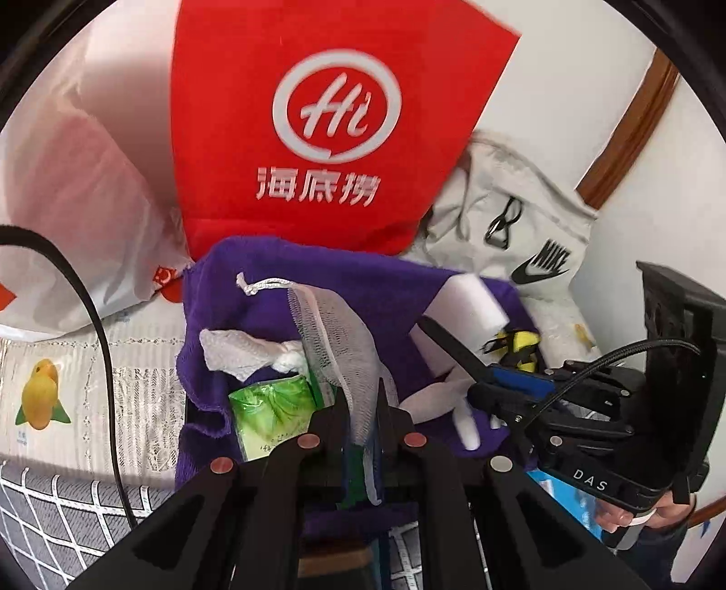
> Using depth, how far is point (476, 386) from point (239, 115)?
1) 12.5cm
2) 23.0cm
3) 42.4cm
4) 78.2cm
2
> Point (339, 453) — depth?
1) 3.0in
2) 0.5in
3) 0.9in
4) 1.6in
1
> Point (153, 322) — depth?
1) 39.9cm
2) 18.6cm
2
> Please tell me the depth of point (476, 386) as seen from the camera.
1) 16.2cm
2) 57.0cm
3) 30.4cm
1
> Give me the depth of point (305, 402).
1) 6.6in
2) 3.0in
1
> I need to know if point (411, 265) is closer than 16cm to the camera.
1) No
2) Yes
1
